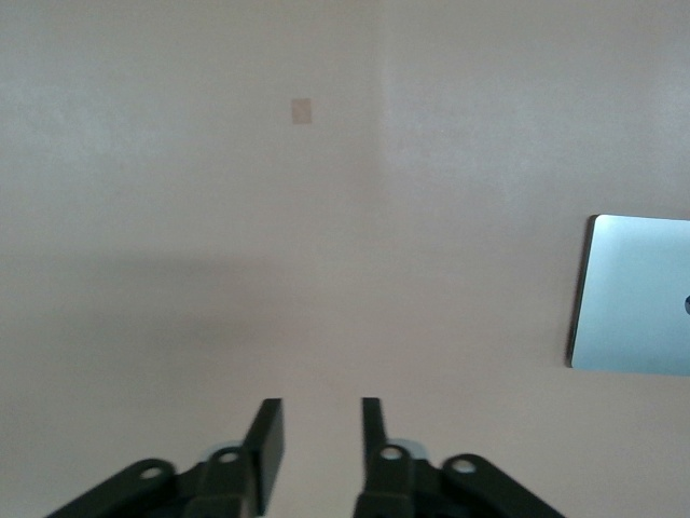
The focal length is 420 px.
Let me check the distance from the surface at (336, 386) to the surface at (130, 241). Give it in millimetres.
About 331 mm, straight-line.
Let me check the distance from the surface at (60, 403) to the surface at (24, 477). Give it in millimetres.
About 127 mm, straight-line.
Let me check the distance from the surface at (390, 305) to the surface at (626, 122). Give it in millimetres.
About 377 mm, straight-line.
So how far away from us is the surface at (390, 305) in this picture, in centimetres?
The camera is 55.4 cm from the surface at (390, 305).
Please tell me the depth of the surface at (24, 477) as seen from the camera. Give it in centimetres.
That's 58.4 cm.
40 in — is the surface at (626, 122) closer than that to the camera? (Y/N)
Y
